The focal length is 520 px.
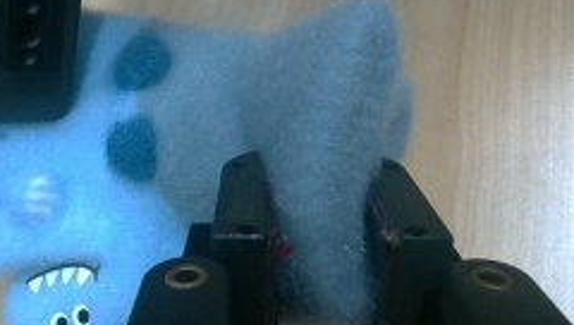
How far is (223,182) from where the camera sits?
0.09 meters

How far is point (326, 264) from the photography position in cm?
7.9

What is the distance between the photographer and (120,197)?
100 millimetres

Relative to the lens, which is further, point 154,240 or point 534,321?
point 154,240

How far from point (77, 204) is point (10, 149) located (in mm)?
28

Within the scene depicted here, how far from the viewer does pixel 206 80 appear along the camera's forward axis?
0.334 ft

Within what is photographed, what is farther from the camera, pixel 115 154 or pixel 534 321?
pixel 115 154

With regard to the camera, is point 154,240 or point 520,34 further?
point 520,34

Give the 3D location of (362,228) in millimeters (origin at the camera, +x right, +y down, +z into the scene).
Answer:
(12, 10, 83)

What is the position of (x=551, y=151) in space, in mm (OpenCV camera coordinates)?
(83, -3, 169)

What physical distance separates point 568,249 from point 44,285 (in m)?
0.14

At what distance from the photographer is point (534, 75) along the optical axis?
17.9 centimetres

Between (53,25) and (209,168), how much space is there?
3.8cm

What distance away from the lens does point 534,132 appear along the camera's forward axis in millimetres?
172

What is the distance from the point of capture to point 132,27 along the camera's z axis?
0.352 feet

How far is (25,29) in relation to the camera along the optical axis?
9.5 cm

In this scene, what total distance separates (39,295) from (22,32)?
54mm

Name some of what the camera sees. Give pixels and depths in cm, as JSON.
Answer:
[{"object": "blue glove", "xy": [233, 108], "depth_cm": 10.0}]
